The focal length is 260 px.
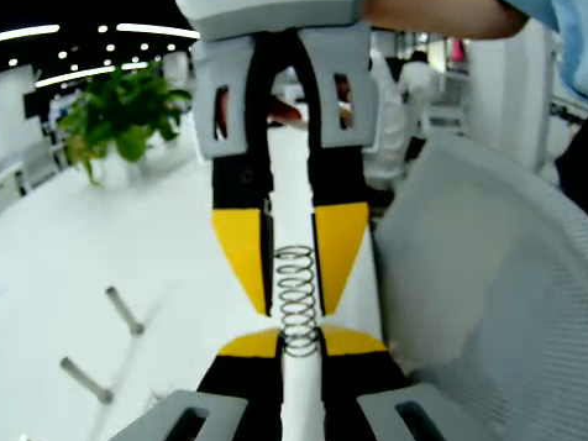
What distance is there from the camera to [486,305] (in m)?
0.15

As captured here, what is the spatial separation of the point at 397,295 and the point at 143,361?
245 millimetres

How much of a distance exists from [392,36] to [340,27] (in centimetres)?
585.9

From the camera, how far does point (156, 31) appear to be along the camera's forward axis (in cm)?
365.9

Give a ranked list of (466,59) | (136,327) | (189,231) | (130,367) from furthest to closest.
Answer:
(466,59) → (189,231) → (136,327) → (130,367)

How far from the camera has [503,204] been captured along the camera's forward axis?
15.6 cm

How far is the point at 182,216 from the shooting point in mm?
402

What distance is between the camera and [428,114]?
1.72m

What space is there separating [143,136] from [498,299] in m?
0.65

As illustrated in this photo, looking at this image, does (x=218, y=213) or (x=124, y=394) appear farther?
(x=124, y=394)

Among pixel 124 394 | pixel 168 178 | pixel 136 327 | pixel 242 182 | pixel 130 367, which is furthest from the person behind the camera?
pixel 168 178

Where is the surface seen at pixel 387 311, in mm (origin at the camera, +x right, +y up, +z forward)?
(91, -91, 237)

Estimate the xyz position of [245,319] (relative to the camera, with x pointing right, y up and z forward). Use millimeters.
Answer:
(-45, -91, 228)

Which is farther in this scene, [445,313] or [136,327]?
[136,327]

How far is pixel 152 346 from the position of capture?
0.644ft

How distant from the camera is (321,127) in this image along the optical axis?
9.7cm

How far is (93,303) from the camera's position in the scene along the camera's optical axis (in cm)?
23.4

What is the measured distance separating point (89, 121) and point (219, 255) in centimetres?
46.1

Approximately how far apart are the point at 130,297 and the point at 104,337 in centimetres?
6.2

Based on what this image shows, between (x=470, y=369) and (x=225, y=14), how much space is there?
260 mm

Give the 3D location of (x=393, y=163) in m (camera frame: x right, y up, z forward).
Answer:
(0.385, 0.216, 0.948)

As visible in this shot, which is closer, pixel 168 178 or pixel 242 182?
pixel 242 182

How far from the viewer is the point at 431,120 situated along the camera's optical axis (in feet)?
5.77
